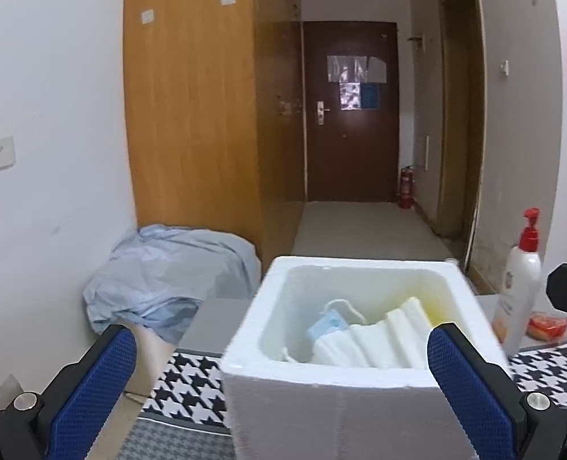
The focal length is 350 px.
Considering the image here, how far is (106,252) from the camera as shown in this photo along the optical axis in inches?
50.82

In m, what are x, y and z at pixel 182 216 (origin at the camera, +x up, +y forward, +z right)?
(0.056, 1.501, -0.443)

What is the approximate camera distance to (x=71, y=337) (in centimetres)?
104.4

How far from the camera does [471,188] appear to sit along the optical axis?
7.540 feet

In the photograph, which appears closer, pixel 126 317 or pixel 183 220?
pixel 126 317

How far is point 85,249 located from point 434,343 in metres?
1.309

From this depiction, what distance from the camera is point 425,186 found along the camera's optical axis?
3177 millimetres

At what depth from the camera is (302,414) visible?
19.0cm

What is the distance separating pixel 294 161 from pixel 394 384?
2662 millimetres

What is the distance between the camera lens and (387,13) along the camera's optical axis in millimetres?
3192

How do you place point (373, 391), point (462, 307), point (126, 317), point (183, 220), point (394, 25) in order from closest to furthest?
point (373, 391)
point (462, 307)
point (126, 317)
point (183, 220)
point (394, 25)

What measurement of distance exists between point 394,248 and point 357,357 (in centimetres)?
248.9

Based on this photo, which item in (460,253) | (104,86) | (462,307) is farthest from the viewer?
(460,253)

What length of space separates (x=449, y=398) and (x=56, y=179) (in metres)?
1.220

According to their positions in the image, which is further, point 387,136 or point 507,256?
point 387,136

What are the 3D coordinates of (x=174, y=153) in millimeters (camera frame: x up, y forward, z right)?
(321, 1408, -459)

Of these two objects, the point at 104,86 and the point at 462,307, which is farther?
the point at 104,86

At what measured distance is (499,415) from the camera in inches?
2.49

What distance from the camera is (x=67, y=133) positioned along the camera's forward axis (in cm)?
101.0

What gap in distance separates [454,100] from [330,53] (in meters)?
1.592

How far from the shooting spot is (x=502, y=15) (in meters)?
1.358

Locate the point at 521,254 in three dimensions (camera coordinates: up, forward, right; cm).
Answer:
(-3.2, 36.2, 29.4)

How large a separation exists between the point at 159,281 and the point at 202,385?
826 mm
